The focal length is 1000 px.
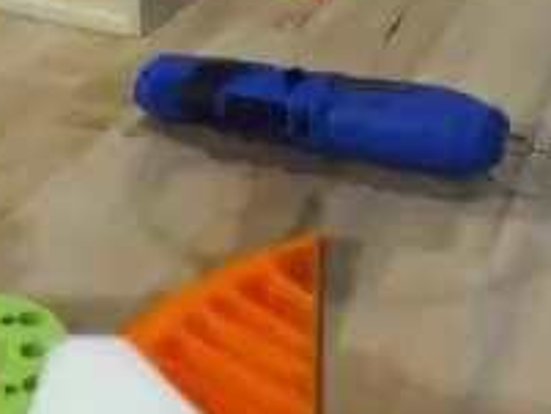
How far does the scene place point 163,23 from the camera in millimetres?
691

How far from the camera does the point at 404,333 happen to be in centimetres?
42.6

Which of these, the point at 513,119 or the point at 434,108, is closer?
the point at 434,108

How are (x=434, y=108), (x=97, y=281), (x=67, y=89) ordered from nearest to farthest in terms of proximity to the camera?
(x=97, y=281) < (x=434, y=108) < (x=67, y=89)

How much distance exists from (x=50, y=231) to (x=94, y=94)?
0.144 m

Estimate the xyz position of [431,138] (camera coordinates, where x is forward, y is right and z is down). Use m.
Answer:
(0.504, 0.080, -0.035)

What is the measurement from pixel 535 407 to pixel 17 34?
44.0 centimetres

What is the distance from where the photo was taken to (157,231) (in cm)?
48.5

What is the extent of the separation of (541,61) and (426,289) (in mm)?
262

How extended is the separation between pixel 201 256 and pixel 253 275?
0.295 metres

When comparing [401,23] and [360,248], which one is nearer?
[360,248]

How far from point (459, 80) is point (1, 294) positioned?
0.334 m

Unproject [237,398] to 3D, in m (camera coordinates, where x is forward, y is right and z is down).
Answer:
(0.151, -0.006, 0.029)

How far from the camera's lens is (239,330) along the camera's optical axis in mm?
166

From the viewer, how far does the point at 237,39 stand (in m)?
0.672

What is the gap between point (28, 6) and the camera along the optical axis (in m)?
0.697

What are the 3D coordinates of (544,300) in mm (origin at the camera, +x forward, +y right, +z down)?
(445, 121, 42)

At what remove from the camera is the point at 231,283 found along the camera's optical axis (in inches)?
6.82

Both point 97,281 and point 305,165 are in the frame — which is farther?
point 305,165

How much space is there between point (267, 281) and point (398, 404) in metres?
0.231

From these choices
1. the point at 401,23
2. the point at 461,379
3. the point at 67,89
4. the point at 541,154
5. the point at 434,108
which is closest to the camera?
the point at 461,379

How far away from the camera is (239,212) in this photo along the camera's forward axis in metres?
0.500

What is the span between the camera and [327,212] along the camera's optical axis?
19.73 inches
